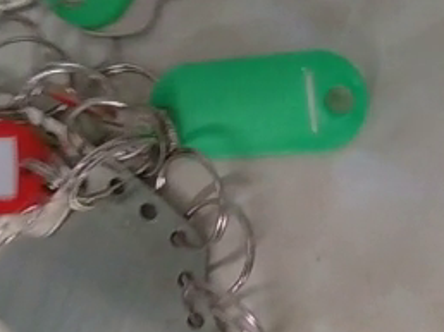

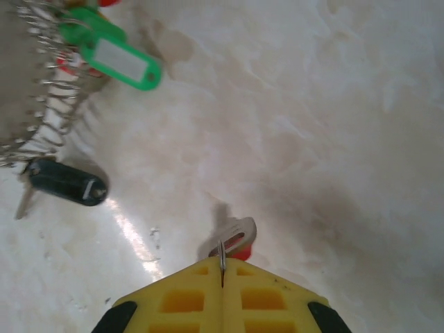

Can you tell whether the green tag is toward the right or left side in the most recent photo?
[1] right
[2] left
[2] left
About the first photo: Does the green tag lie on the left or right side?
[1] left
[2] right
[2] right
